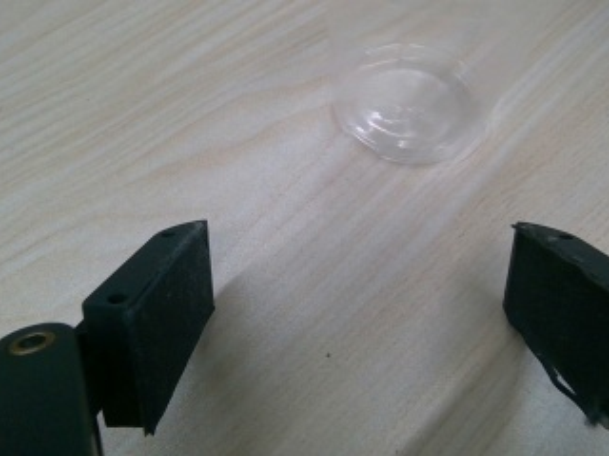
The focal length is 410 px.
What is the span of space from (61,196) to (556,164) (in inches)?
5.83

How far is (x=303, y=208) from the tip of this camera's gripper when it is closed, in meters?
0.021

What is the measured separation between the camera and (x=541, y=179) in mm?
119

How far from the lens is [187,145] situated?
0.432ft

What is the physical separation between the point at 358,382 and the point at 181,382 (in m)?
0.041

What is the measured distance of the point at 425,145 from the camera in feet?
0.414

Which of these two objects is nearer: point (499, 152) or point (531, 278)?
point (531, 278)

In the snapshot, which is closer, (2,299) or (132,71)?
(2,299)

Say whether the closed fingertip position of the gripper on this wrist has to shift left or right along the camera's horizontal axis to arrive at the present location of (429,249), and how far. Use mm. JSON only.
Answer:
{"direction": "right", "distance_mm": 18}

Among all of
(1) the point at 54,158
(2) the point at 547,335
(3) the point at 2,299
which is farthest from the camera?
(1) the point at 54,158

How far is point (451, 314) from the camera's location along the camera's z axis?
0.101 m

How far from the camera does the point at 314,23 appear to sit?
0.158 meters

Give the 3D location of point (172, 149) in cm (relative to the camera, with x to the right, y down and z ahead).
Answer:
(-4.1, -2.5, 13.1)

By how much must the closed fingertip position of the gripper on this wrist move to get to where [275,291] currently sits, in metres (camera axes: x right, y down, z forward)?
(-0.023, 0.009, -0.006)

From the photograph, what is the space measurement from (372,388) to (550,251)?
4.9cm

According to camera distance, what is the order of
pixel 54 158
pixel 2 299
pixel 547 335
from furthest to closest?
pixel 54 158 > pixel 2 299 > pixel 547 335

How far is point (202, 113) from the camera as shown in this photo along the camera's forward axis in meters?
0.138

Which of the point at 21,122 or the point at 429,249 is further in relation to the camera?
the point at 21,122

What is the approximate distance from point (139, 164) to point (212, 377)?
0.227ft

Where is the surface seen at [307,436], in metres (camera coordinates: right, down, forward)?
(0.001, 0.046, 0.090)

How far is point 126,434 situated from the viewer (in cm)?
9.3

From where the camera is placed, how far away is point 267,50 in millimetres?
152

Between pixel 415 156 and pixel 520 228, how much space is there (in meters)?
0.047

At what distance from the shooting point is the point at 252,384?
9.6 cm

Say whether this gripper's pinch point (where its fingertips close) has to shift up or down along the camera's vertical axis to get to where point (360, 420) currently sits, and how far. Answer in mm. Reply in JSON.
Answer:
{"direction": "down", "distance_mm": 35}

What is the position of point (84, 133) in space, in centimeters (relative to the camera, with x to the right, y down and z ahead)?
(-7.0, -3.0, 13.6)

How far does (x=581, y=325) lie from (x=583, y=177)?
7.0cm
